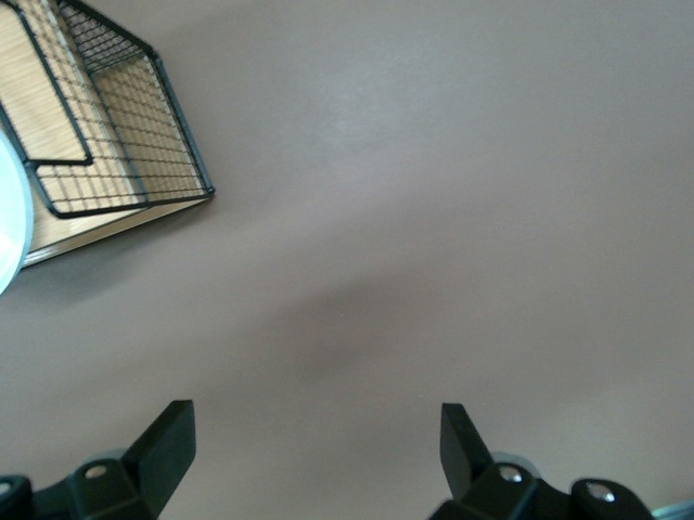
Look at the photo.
Which lies at the greater depth: pixel column 627, row 52 or pixel column 22, row 205? Tell me briefly.
Answer:
My answer is pixel column 627, row 52.
How far do you reckon pixel column 324, row 259 is from pixel column 22, row 205? Tell me briefly.
Answer:
approx 27.3 cm
What's the depth to pixel column 342, row 222? Tell me briefly.
Answer:
It's about 46.3 cm away.
Find the depth of pixel column 324, row 259. Tell me briefly.
Answer:
The camera is 47.2 cm from pixel column 324, row 259.
How much distance separates the camera from pixel column 252, row 235? Tell me briefly.
Answer:
It's about 46.8 cm away.
Please tell me the depth of pixel column 527, row 76 as seen from the camera. Tell me briefly.
Answer:
Around 42.9 cm.
Can you tell how far pixel column 271, row 262 is from the camera? Tell me briefly.
Answer:
It's roughly 47.4 cm from the lens.
